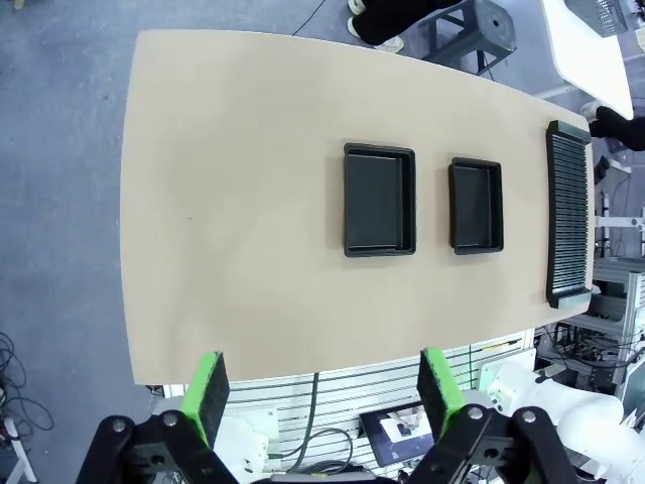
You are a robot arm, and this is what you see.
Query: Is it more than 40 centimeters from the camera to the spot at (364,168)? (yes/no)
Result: yes
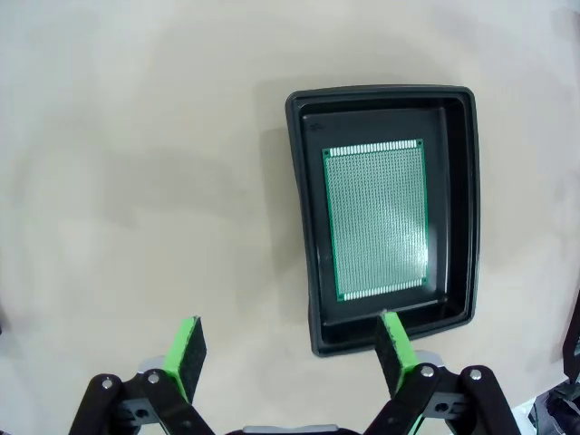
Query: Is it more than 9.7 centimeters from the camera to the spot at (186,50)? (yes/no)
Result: yes
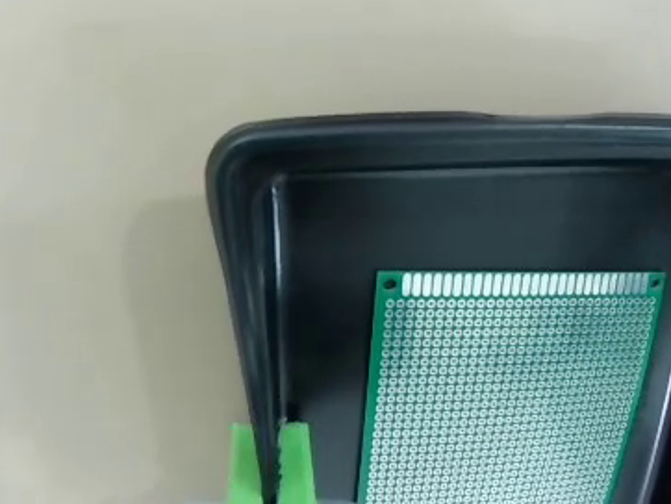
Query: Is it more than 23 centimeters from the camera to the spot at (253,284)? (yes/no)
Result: no
